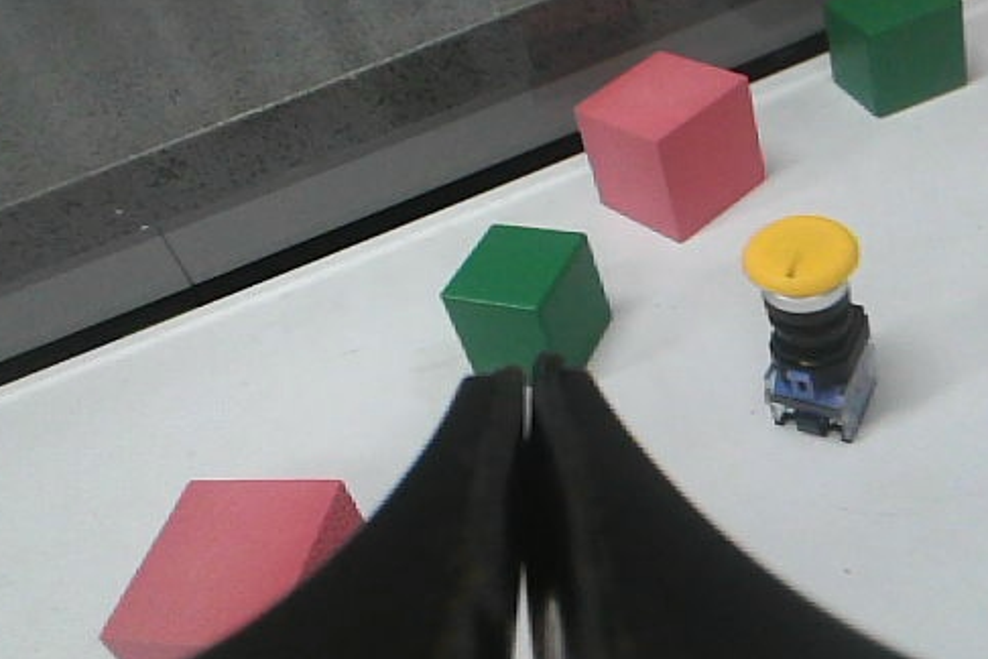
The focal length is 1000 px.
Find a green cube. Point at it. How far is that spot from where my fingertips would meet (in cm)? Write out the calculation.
Where the fingertips would meet: pixel (520, 496), depth ≈ 11.6 cm
Green cube: pixel (895, 29), depth ≈ 48.1 cm
Forward = object depth - fingertip depth = 48.1 - 11.6 = 36.5 cm
Right of the fingertips ≈ 17.8 cm
Down from the fingertips ≈ -12.0 cm
Distance = √(forward² + right² + down²) = √(36.5² + 17.8² + (-12.0)²) = 42.3 cm
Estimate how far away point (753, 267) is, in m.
0.333
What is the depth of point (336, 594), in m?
0.068
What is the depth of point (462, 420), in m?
0.099
